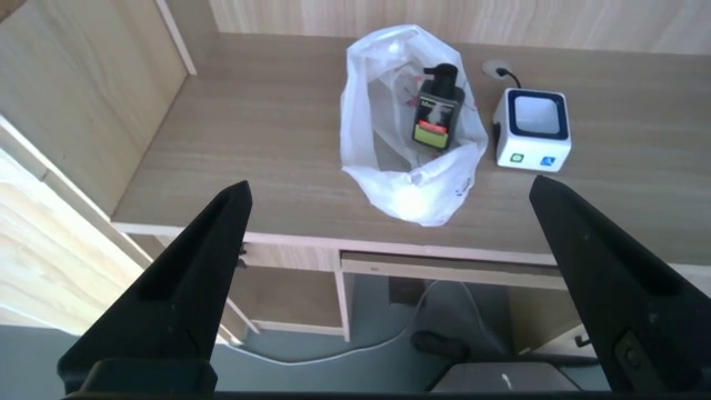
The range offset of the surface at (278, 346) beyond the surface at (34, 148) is 70.1 cm.
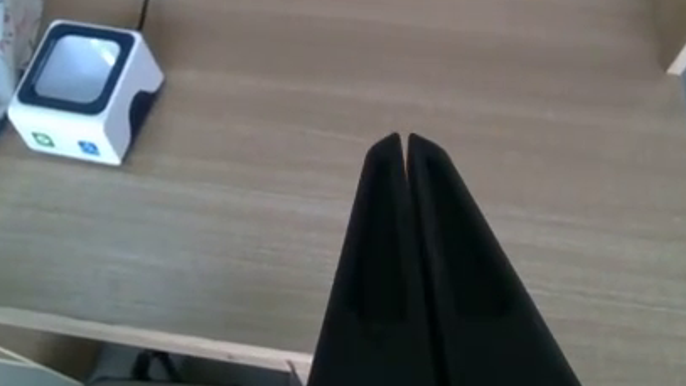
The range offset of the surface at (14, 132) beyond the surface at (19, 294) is 7.4 cm.
